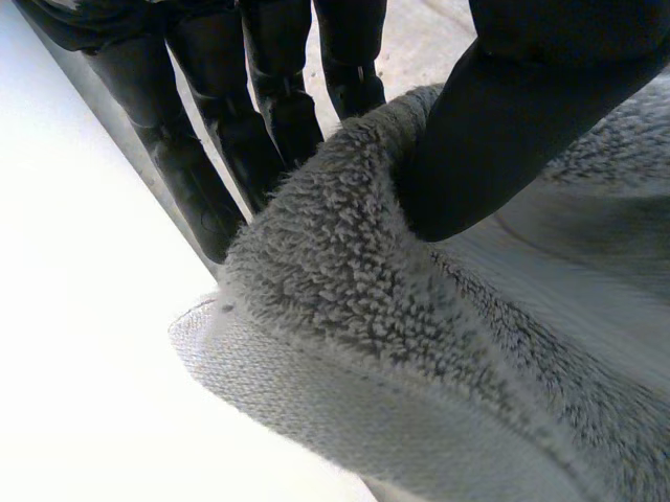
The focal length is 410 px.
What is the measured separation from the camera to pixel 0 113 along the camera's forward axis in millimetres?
630

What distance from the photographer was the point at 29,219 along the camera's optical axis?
1.737 feet

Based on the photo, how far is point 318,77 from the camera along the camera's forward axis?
0.673 m

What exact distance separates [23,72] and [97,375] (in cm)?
62.5

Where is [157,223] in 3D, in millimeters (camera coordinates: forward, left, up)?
(703, 306, 54)

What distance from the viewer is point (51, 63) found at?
2.795 ft

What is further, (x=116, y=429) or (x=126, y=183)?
(x=126, y=183)

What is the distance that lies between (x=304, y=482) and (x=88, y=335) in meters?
0.335

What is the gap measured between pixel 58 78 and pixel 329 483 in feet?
2.994

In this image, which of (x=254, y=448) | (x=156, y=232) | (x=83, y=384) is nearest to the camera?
(x=83, y=384)

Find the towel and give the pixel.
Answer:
[345, 304]

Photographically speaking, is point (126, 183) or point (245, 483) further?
point (126, 183)

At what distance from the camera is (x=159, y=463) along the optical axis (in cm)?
47.5

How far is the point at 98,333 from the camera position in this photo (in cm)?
49.9

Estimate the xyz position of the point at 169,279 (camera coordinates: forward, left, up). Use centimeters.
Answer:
(62.5, 25.5, -3.9)

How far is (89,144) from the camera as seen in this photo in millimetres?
733

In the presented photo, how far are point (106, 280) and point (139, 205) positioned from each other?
200mm

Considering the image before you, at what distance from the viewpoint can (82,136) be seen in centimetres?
73.6
